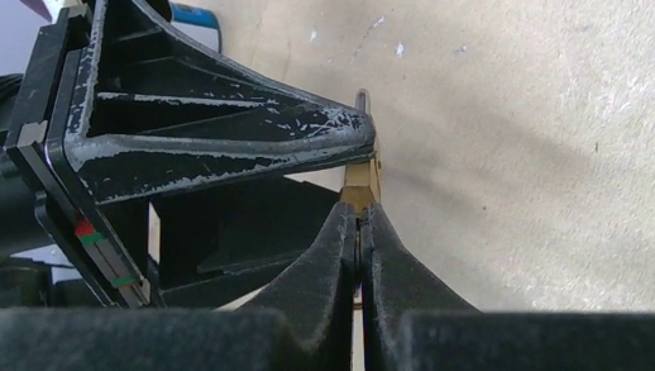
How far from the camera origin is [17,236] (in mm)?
188

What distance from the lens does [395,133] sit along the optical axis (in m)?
0.26

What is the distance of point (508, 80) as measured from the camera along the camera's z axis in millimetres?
212

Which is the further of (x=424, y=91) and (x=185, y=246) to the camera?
(x=424, y=91)

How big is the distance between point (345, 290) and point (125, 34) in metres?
0.14

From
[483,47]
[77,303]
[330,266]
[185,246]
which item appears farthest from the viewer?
[77,303]

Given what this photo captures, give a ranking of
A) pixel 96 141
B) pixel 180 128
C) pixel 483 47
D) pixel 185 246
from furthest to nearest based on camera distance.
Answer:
pixel 483 47, pixel 185 246, pixel 180 128, pixel 96 141

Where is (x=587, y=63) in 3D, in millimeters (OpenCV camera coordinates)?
(92, -43, 187)

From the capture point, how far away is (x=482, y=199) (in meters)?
0.22

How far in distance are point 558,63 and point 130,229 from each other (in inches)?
6.22

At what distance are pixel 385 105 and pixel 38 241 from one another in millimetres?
157

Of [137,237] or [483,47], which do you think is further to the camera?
[483,47]

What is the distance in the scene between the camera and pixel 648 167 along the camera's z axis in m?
0.17

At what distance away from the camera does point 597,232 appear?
7.31 inches

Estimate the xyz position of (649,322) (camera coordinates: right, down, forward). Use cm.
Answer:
(2.0, 0.9, 3.3)

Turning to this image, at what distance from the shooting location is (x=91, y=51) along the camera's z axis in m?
0.17

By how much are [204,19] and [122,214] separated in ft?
0.85

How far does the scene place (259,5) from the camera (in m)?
0.36

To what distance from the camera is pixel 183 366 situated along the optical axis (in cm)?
3.4

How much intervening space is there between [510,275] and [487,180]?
3.9cm

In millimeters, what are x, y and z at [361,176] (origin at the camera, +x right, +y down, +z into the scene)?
(10, -3, 158)

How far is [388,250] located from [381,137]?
0.547 feet

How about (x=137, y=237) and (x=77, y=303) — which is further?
(x=77, y=303)
